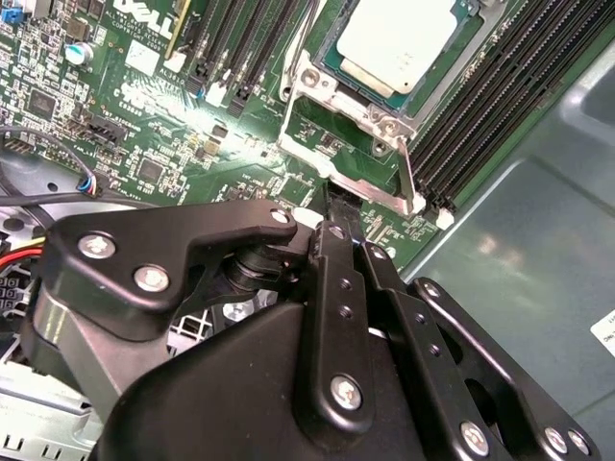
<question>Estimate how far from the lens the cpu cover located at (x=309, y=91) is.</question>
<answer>Approximately 18.0 centimetres.</answer>
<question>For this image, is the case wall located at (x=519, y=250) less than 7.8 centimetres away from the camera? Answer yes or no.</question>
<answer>No.</answer>
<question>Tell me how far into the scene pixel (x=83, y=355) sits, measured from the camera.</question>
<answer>That's 6.5 centimetres.</answer>
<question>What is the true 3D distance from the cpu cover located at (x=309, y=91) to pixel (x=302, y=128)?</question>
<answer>Straight line: 2.1 centimetres.</answer>
